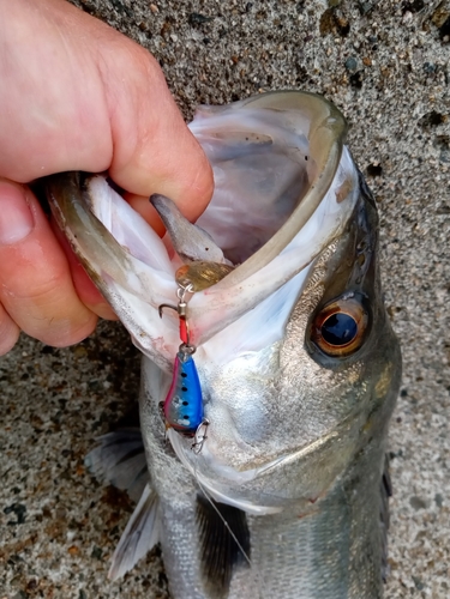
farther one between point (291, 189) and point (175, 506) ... point (175, 506)
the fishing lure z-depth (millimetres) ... 265
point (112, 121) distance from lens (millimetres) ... 252
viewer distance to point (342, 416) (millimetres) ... 303
